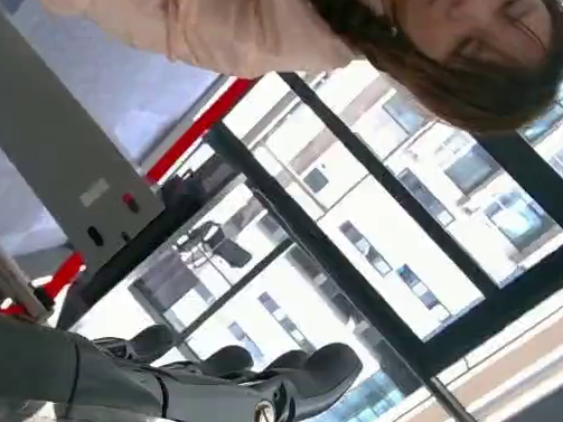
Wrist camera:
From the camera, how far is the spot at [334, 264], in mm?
3273 millimetres.
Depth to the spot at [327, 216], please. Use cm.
331.2 centimetres.
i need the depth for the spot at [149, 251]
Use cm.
89.5 centimetres.
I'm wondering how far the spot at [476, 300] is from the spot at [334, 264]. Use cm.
88.4 centimetres.
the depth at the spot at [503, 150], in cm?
293.3 centimetres.
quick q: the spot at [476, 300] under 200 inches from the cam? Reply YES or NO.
YES.
